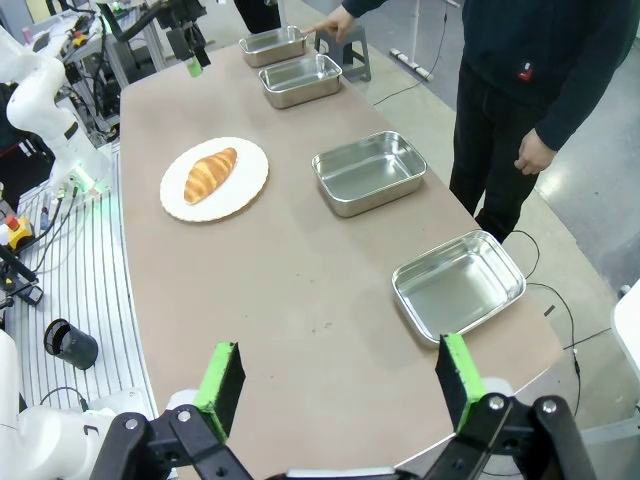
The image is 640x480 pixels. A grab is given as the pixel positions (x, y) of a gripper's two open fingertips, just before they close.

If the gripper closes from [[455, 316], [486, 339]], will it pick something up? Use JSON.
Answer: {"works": false, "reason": "off_balance"}

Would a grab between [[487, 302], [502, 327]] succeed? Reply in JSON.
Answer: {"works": true}

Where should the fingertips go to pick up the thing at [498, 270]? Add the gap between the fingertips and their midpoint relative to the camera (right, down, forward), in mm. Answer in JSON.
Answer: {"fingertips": [[428, 248], [444, 273]], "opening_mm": 48, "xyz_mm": [177, 21, 537]}

